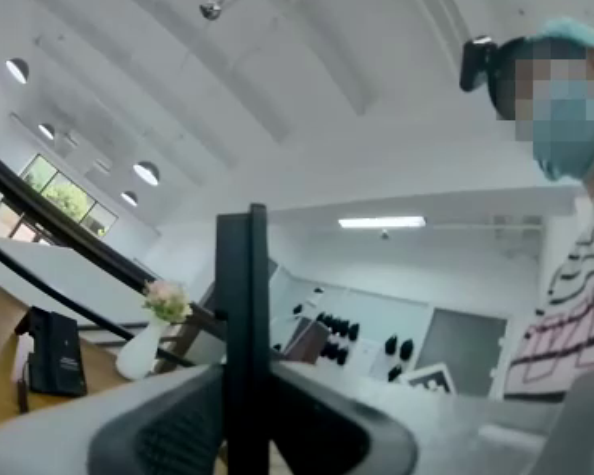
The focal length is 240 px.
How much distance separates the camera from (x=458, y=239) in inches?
132.05

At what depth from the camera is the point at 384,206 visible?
2035 mm

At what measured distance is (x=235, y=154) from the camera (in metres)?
4.464

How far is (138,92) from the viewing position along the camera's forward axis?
3621 mm

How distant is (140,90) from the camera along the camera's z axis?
3587 mm

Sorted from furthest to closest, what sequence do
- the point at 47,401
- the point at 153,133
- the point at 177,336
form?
the point at 153,133 → the point at 177,336 → the point at 47,401

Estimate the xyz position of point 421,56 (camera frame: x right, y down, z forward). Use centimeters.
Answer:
(135.5, -181.2, 215.1)

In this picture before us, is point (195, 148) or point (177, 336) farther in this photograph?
point (195, 148)

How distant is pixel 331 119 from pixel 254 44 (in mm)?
1438

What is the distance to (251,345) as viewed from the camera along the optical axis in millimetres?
99

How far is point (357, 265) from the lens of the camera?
414.6 centimetres

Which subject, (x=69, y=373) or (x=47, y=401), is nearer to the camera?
(x=47, y=401)

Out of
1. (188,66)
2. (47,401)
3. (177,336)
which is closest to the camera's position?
(47,401)

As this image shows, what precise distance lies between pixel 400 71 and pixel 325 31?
90.6 cm

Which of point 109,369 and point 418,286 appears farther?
point 418,286

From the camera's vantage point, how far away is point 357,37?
2.231 meters

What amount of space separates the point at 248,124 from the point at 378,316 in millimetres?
3621

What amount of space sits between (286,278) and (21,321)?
463.0 cm

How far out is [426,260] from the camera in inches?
137.27

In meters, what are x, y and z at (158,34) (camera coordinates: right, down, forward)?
(-1.912, -3.197, 2.698)

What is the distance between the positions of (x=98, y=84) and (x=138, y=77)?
1.238m

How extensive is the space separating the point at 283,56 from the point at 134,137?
399.7 cm

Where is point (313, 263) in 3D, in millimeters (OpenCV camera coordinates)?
(329, 504, 4702)
